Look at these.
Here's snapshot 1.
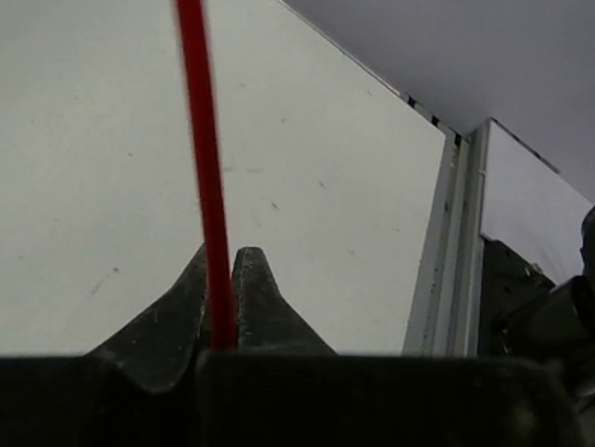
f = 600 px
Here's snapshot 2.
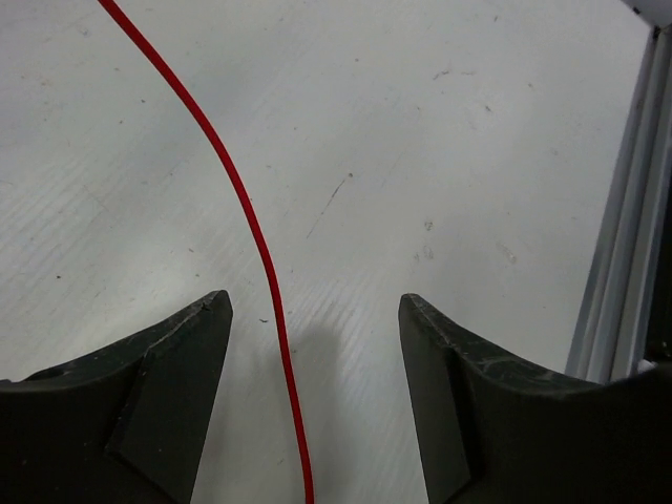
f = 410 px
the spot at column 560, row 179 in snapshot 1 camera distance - 63.6 centimetres
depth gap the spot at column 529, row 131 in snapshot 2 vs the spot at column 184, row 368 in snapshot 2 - 16.2 centimetres
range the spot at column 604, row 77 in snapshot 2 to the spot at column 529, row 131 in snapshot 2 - 11.8 centimetres
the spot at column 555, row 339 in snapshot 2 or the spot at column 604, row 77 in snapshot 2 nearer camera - The spot at column 555, row 339 in snapshot 2
